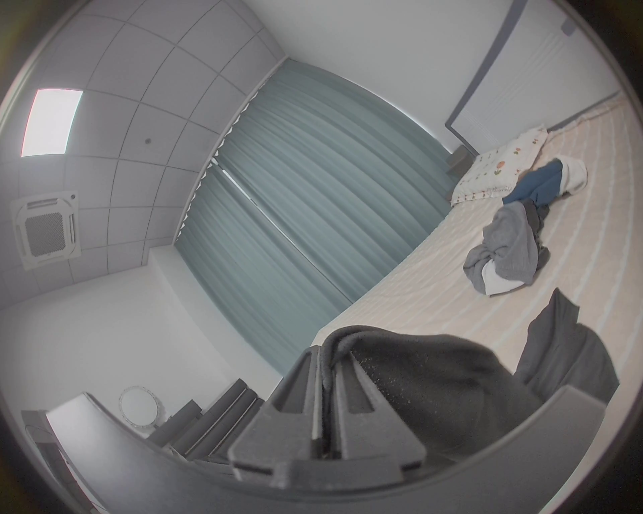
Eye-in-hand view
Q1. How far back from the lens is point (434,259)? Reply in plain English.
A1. Its depth is about 74 centimetres.

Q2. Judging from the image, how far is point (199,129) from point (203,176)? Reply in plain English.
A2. 69 centimetres or so.

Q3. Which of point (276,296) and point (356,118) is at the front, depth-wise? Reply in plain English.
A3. Point (356,118) is closer.

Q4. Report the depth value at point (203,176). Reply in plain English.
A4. It's about 202 centimetres away.

